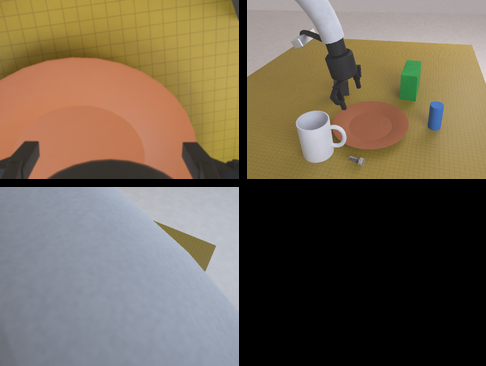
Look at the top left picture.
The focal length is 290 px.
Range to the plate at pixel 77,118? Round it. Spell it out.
twenty-five centimetres
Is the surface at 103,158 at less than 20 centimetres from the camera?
no
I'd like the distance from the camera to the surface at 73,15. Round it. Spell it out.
twenty-two centimetres
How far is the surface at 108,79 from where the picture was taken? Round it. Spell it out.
twenty-three centimetres
